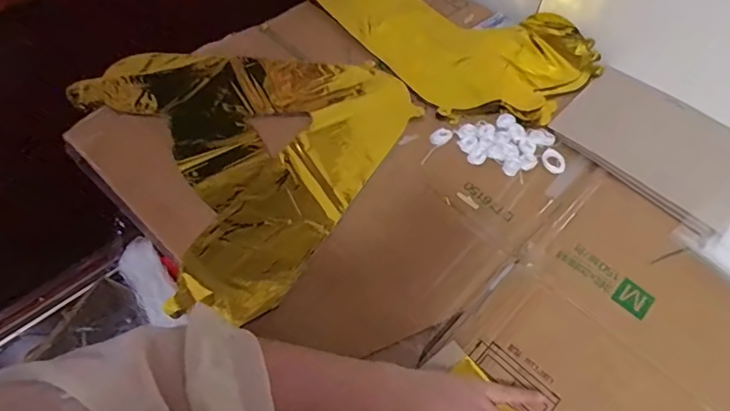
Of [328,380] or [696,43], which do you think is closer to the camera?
[328,380]

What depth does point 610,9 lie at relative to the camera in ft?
2.099

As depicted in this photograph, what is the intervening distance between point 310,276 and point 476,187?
213 millimetres

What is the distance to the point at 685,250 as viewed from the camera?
0.526 meters

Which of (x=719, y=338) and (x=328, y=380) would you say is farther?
(x=719, y=338)

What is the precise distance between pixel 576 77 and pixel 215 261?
51.8 centimetres

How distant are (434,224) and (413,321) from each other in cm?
11.0

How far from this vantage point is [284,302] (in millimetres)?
478

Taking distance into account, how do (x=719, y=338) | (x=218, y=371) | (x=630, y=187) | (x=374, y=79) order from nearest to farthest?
1. (x=218, y=371)
2. (x=719, y=338)
3. (x=630, y=187)
4. (x=374, y=79)

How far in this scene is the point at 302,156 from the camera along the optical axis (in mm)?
574

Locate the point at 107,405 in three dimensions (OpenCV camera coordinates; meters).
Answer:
(-0.170, 0.132, 0.331)

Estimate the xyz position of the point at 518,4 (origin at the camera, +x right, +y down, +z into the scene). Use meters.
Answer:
(0.232, -0.303, 0.759)

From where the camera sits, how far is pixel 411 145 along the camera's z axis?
0.590 m

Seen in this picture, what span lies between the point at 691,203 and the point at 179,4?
1.001 metres

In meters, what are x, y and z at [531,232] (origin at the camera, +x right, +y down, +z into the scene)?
(0.178, 0.029, 0.536)

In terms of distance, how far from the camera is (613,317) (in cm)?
48.6

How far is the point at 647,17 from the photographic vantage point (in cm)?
60.9

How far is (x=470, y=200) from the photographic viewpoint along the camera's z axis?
554 millimetres

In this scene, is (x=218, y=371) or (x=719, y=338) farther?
(x=719, y=338)

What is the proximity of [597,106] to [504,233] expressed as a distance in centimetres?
23.7

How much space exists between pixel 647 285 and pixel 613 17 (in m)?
0.350

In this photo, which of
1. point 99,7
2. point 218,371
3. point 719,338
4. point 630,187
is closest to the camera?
point 218,371

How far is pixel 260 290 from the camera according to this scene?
0.485m
